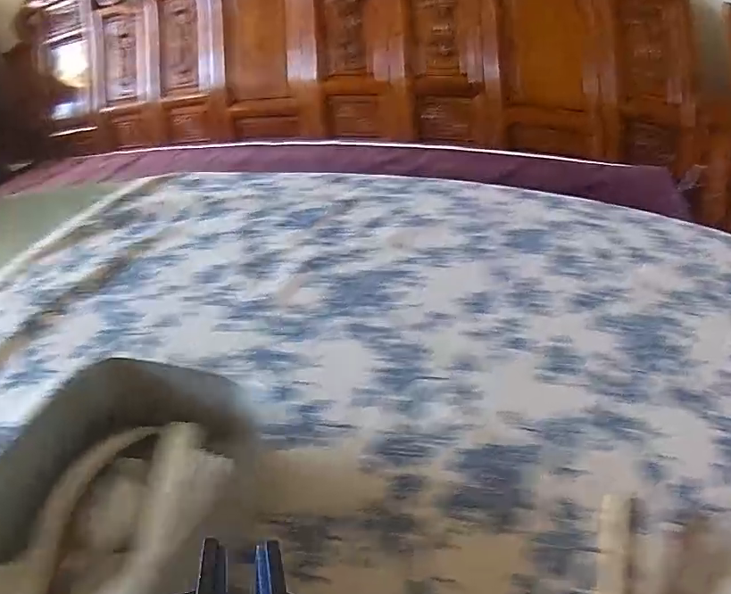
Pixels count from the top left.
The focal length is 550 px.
Find which of the spot at (663, 232) and the spot at (206, 274) lies farther from the camera.
=> The spot at (663, 232)
Find which of the spot at (394, 402) and the spot at (623, 93) lies farther from the camera.
=> The spot at (623, 93)
Find which of the spot at (143, 270) and the spot at (127, 89) lies farther from the camera.
=> The spot at (127, 89)
What distance separates the spot at (131, 49) from the camera?
=> 145.6 centimetres
how far apart the spot at (131, 49) and the spot at (127, 89)
=> 13.2 centimetres
